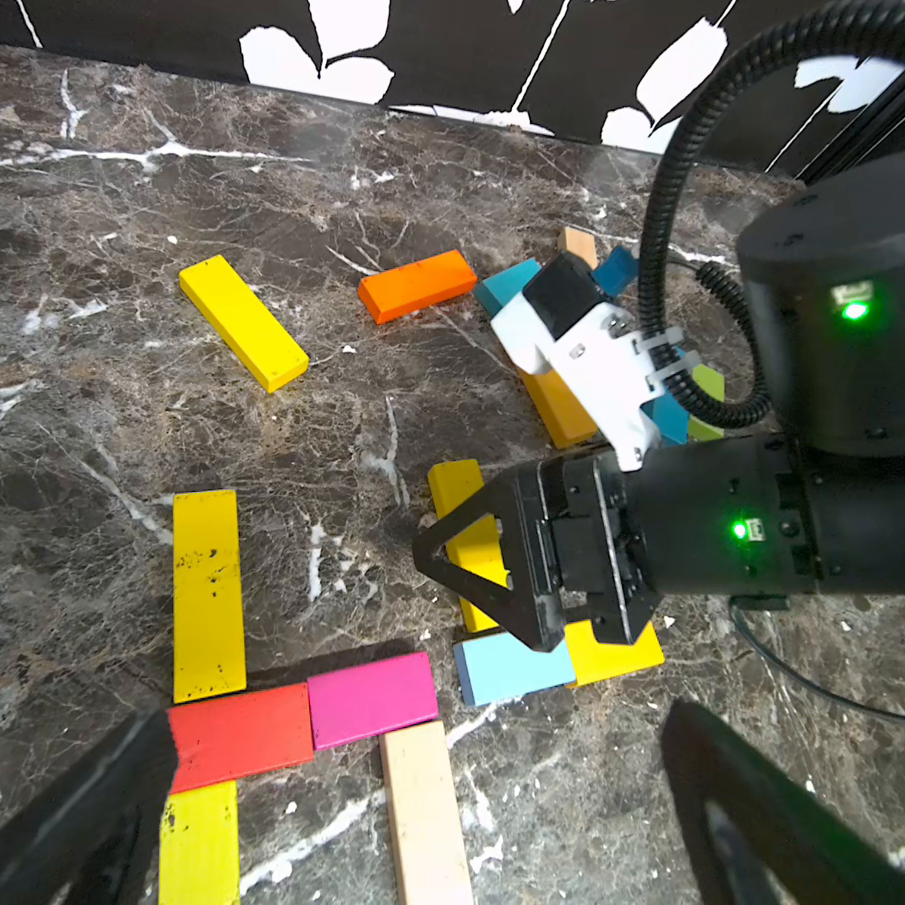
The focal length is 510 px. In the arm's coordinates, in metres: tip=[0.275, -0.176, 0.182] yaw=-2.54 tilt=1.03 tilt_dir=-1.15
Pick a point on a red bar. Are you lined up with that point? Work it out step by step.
Red bar: at (245, 733)
Going straight down, the gripper lands at: (310, 746)
Gap right in the picture ≈ -0.028 m
Gap up in the picture ≈ 0.005 m
Picture right, in the arm's axes = (cos(yaw), sin(yaw)) = (cos(-2.54), sin(-2.54)) = (-0.824, -0.566)
Picture up, in the arm's axes = (-sin(yaw), cos(yaw)) = (0.566, -0.824)
Move = gap right * picture right + gap up * picture up = -0.028 * (-0.824, -0.566) + 0.005 * (0.566, -0.824) = (0.026, 0.012) m
New position = tip + move = (0.275, -0.176) + (0.026, 0.012) = (0.301, -0.164) m
Length of the move = sqrt(0.026^2 + 0.012^2) = 0.029 m
Lined up (within 0.02 m)? 0.029 >= 0.02, so no
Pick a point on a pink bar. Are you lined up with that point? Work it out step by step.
Pink bar: at (371, 699)
Going straight down, the gripper lands at: (310, 746)
Gap right in the picture ≈ 0.026 m
Gap up in the picture ≈ 0.019 m
Picture right, in the arm's axes = (cos(yaw), sin(yaw)) = (cos(-2.54), sin(-2.54)) = (-0.824, -0.566)
Picture up, in the arm's axes = (-sin(yaw), cos(yaw)) = (0.566, -0.824)
Move = gap right * picture right + gap up * picture up = 0.026 * (-0.824, -0.566) + 0.019 * (0.566, -0.824) = (-0.011, -0.030) m
New position = tip + move = (0.275, -0.176) + (-0.011, -0.030) = (0.264, -0.206) m
Length of the move = sqrt((-0.011)^2 + (-0.030)^2) = 0.032 m
Lined up (within 0.02 m)? 0.032 >= 0.02, so no
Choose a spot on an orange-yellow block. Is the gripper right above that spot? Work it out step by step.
Orange-yellow block: at (401, 290)
Going straight down, the gripper lands at: (310, 746)
Gap right in the picture ≈ 0.037 m
Gap up in the picture ≈ 0.263 m
Picture right, in the arm's axes = (cos(yaw), sin(yaw)) = (cos(-2.54), sin(-2.54)) = (-0.824, -0.566)
Picture up, in the arm's axes = (-sin(yaw), cos(yaw)) = (0.566, -0.824)
Move = gap right * picture right + gap up * picture up = 0.037 * (-0.824, -0.566) + 0.263 * (0.566, -0.824) = (0.118, -0.238) m
New position = tip + move = (0.275, -0.176) + (0.118, -0.238) = (0.393, -0.414) m
Length of the move = sqrt(0.118^2 + (-0.238)^2) = 0.266 m
Lined up (within 0.02 m)? 0.266 >= 0.02, so no
